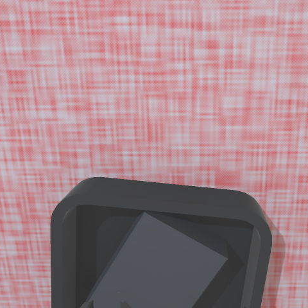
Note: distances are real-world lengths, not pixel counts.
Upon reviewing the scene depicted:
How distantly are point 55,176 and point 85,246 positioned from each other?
0.139 feet

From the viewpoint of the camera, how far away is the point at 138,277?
0.171m

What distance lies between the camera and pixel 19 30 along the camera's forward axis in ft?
0.555

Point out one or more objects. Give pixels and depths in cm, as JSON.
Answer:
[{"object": "tray", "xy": [107, 227], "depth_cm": 18.8}, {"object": "box", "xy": [160, 264], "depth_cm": 16.7}]

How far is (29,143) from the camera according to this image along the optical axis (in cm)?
18.4

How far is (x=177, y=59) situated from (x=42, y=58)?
0.065 m

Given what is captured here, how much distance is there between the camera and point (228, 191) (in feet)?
0.576

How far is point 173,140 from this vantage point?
0.570 feet

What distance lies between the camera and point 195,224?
7.01 inches

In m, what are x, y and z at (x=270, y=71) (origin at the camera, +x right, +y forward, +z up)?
(0.056, 0.159, 0.040)

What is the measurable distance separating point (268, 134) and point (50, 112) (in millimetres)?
110

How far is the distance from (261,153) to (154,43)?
76mm

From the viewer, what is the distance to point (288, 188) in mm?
173

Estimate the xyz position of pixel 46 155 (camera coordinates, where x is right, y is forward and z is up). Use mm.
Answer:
(-55, 185, -1)

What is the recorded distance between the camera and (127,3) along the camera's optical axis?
0.522 feet
